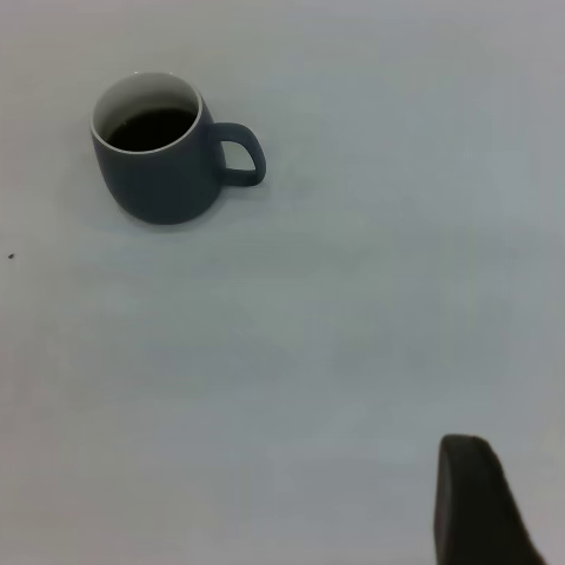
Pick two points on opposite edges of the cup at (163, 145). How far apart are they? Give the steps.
Physical size: about 9.3 cm
Edges: (104, 178), (212, 119)
Size in pixels = sqrt((212 - 104)^2 + (178 - 119)^2) = 123 px
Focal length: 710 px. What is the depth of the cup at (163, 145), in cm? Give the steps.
Depth = focal length * physical size / size in pixels = 710 * 9.3 / 123 = 53.7 cm
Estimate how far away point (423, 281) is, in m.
0.561
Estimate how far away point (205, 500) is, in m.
0.478
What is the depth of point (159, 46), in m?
0.689
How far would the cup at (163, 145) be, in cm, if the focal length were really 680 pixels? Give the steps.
Depth = focal length * physical size / size in pixels = 680 * 9.3 / 123 = 51.4 cm
